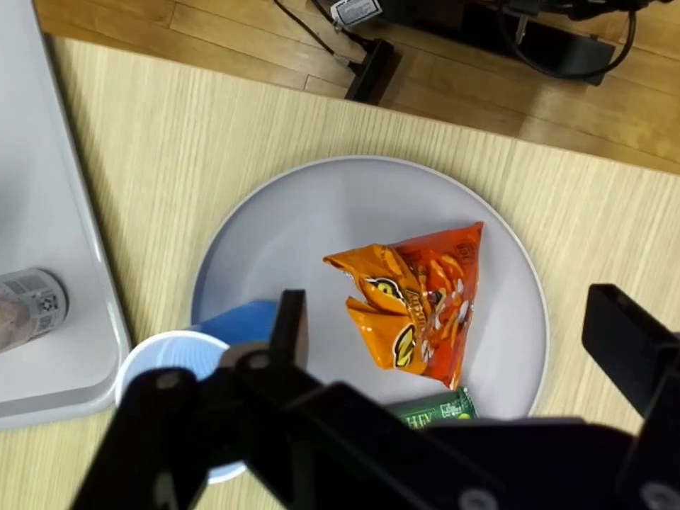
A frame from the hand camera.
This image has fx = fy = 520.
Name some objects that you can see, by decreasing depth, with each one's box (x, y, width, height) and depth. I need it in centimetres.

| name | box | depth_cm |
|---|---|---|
| gray round plate | [191, 157, 358, 262] | 39.0 |
| green snack bar | [388, 387, 89, 42] | 38.4 |
| orange snack bag | [323, 222, 160, 168] | 31.3 |
| blue plastic cup | [115, 301, 162, 183] | 28.6 |

